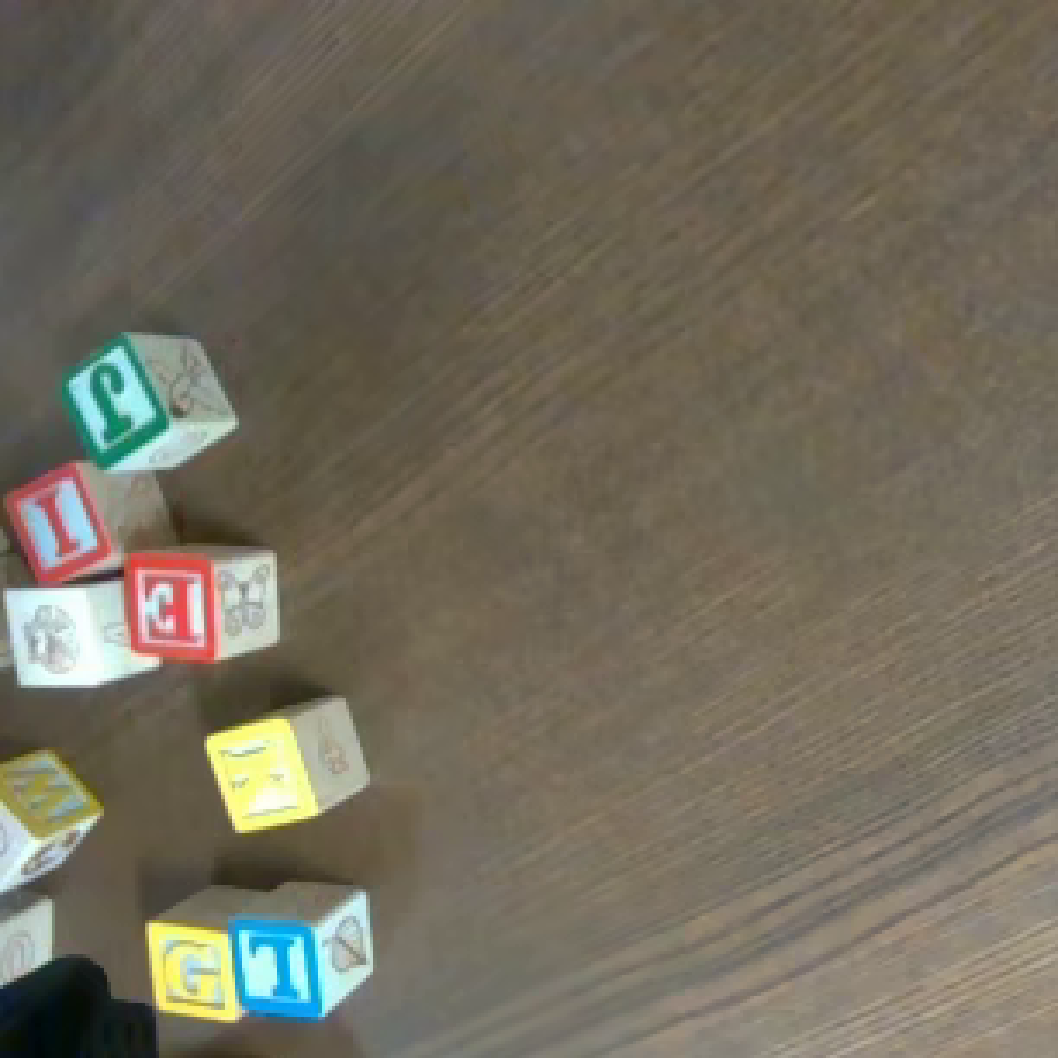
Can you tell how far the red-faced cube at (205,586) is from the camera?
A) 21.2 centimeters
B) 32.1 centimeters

B

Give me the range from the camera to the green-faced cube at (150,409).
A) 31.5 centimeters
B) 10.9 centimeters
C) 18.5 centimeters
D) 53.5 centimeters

A

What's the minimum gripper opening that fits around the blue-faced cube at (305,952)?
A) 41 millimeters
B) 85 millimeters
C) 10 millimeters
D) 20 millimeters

A

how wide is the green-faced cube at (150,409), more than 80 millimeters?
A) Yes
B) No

B

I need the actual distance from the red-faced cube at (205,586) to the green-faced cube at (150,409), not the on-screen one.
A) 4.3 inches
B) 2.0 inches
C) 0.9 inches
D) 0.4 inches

B

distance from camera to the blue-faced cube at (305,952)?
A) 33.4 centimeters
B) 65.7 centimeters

A

